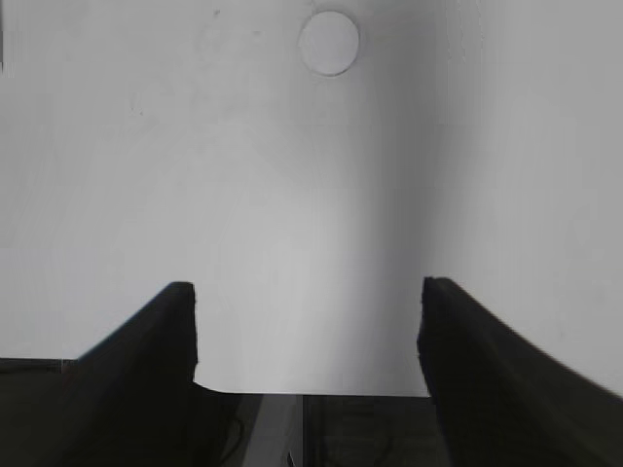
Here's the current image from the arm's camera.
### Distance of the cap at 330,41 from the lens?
Estimated at 0.316 m.

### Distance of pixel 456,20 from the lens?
Estimated at 0.309 m.

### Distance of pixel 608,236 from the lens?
Estimated at 0.327 m.

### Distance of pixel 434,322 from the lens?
Estimated at 0.108 m.

